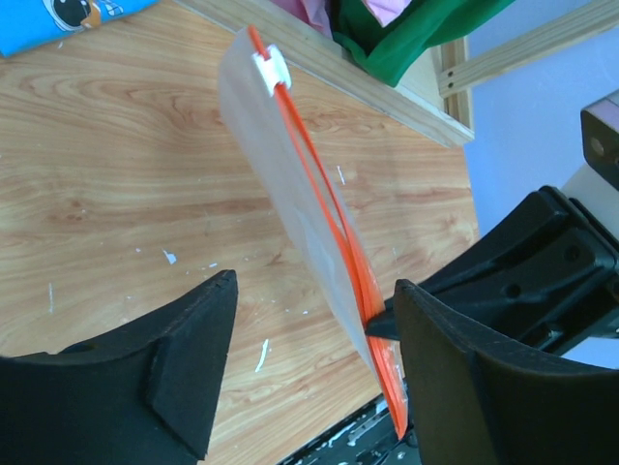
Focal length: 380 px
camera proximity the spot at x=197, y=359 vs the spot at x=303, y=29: the spot at x=197, y=359
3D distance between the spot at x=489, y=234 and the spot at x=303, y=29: 321 millimetres
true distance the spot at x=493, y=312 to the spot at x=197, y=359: 163 millimetres
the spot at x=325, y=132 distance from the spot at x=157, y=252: 267 millimetres
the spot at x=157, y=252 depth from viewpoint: 330 millimetres
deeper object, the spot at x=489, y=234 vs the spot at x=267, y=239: the spot at x=267, y=239
